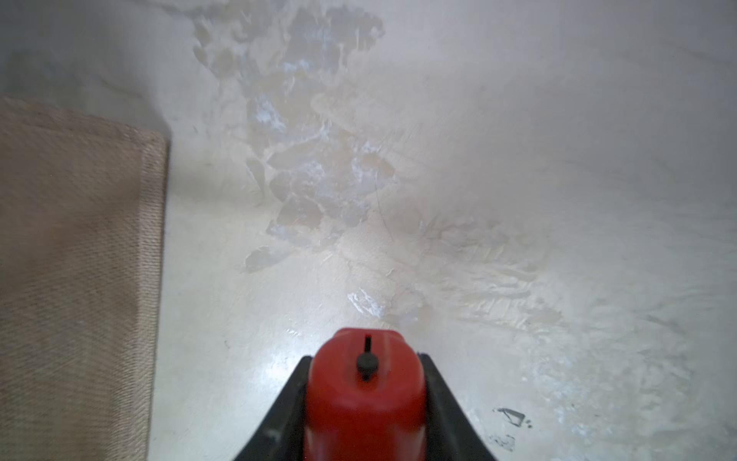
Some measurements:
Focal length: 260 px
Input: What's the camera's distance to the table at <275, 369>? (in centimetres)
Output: 17.6 cm
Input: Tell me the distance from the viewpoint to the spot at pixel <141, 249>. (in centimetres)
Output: 17.6 cm
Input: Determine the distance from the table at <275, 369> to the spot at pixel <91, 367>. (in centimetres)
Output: 10.7 cm
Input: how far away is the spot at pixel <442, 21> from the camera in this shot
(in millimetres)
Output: 157 mm
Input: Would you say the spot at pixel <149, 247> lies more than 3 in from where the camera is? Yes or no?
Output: yes
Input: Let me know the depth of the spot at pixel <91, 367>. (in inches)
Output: 6.1 in
